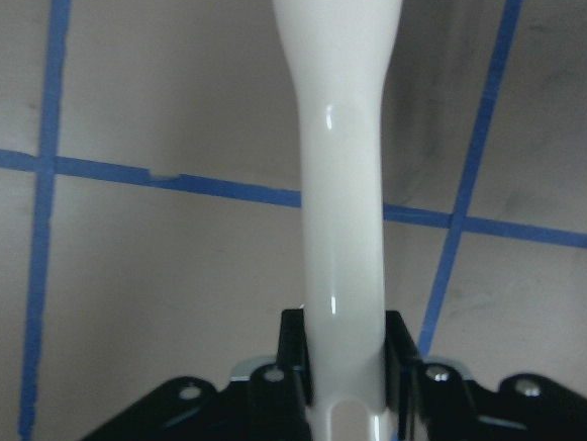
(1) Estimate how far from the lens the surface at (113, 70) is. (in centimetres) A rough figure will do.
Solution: 26
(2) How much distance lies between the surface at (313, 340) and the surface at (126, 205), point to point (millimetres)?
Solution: 176
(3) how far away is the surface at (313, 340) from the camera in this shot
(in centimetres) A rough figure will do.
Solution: 14
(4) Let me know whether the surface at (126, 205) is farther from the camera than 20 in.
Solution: No
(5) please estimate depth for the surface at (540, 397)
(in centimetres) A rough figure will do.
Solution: 10
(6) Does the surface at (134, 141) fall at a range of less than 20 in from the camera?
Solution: Yes
